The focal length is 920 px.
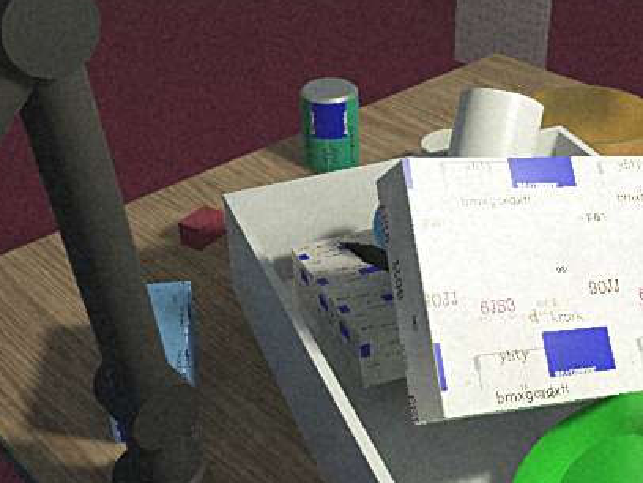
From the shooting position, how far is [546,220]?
0.720m

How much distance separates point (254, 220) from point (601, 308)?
0.385m

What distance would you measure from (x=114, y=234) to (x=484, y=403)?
0.283 metres

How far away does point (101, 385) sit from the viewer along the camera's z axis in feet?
2.309

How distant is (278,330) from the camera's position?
82.1 centimetres

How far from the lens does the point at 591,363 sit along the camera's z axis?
697 mm

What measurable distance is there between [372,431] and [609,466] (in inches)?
8.79

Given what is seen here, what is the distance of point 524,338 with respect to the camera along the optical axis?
0.683 meters

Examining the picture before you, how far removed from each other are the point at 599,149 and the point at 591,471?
49.6 cm

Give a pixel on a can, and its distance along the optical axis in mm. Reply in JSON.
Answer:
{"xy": [330, 125], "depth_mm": 1164}

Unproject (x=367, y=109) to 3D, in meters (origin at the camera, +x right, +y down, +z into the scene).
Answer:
(0.070, -0.198, 1.375)

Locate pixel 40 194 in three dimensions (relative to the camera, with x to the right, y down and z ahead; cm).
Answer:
(-75.2, -12.6, 252.5)

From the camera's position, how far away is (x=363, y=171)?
3.186 ft

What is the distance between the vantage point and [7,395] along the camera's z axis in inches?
34.70

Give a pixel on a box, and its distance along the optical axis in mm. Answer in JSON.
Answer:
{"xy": [550, 281], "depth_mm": 705}

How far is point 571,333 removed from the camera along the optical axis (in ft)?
2.292

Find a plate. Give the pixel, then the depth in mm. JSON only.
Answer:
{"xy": [601, 464], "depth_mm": 670}
